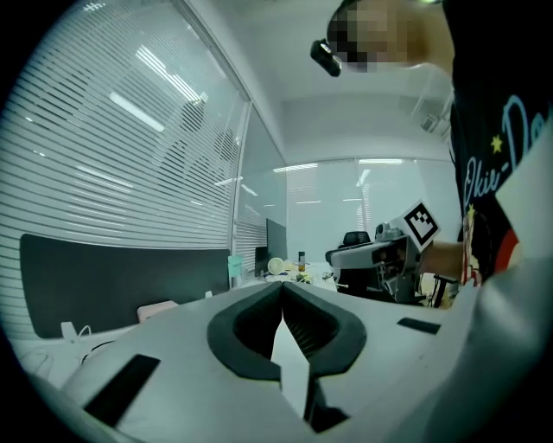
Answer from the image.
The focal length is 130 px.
Would you say the point at (297, 124) is behind the point at (178, 219), depth-wise, from the camera's view?
[1] Yes
[2] No
[1]
What depth would a depth sensor at the camera report for the point at (167, 259)?
[1] 36 cm
[2] 18 cm
[1]
how far away is the point at (347, 201) from the camera in this shot
[1] 393 cm
[2] 188 cm
[3] 90 cm
[4] 823 cm
[2]
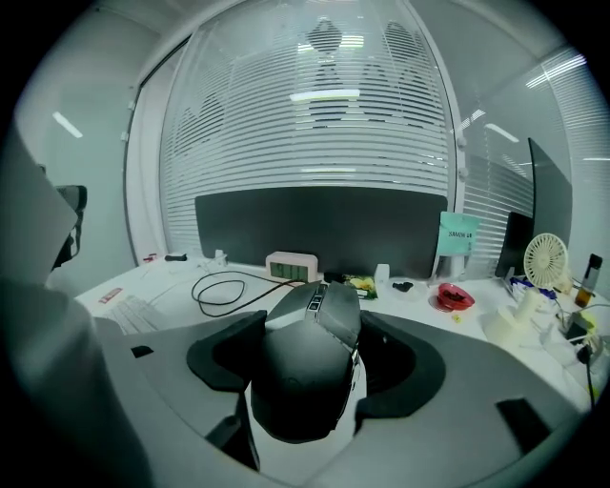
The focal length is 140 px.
Would you say the point at (330, 326) is behind the point at (349, 144), depth-wise, from the camera's view?
[1] No
[2] Yes
[1]
What depth would a depth sensor at the camera report for the point at (236, 303)?
[1] 29 cm
[2] 239 cm
[3] 59 cm
[4] 118 cm
[1]
how far away is the point at (252, 193) from the camera in this shot
[1] 13 cm
[2] 23 cm
[3] 8 cm
[4] 39 cm
[4]
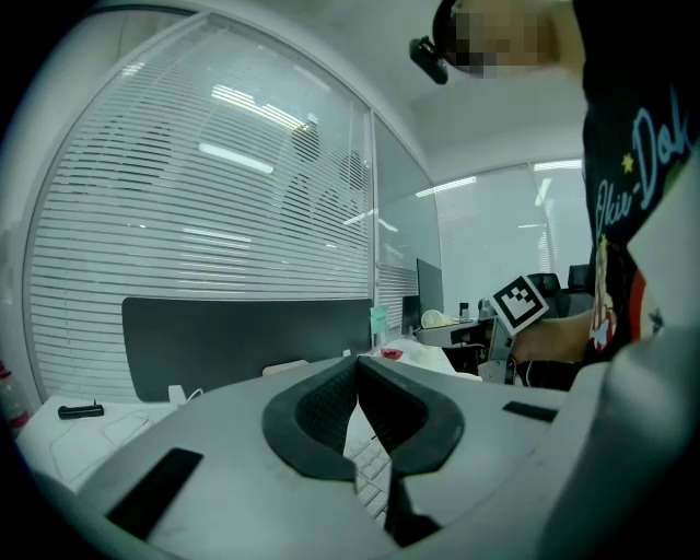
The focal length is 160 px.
Would you say the point at (428, 246) is behind the point at (259, 173), depth-wise, from the camera's view?
[1] No
[2] Yes
[2]
What depth would a depth sensor at the camera report for the point at (323, 261)?
[1] 9 cm
[2] 63 cm
[3] 33 cm
[4] 17 cm
[2]
how far away is the point at (236, 225) from the camera in this shot
[1] 6 cm
[2] 22 cm
[3] 12 cm
[4] 41 cm
[4]
